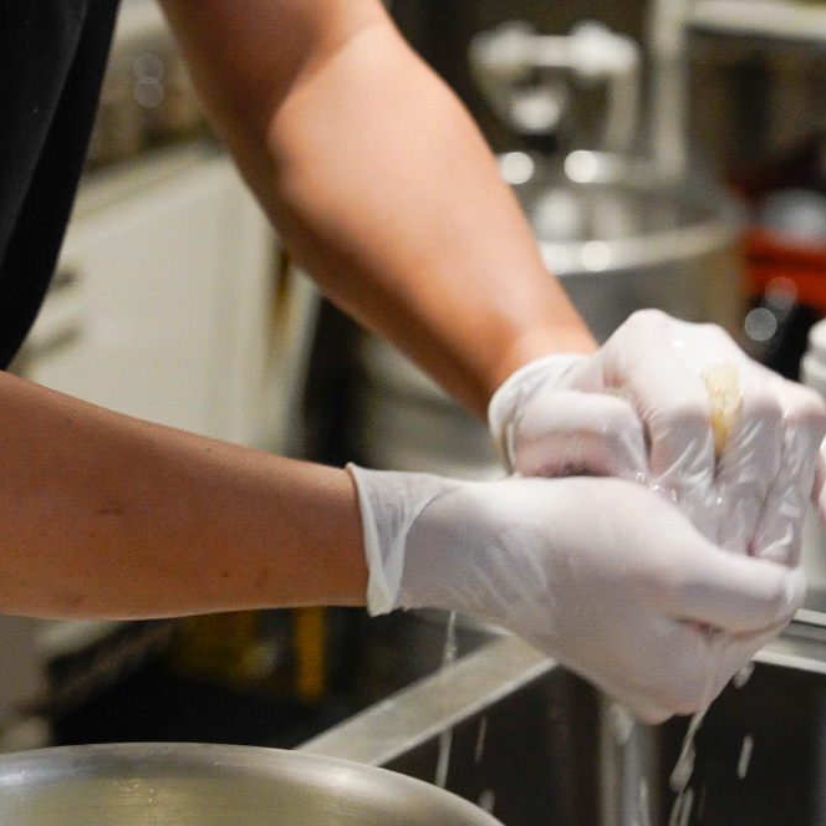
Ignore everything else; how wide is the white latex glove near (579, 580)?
Around 0.3ft.

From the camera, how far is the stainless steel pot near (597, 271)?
Around 5.9ft.

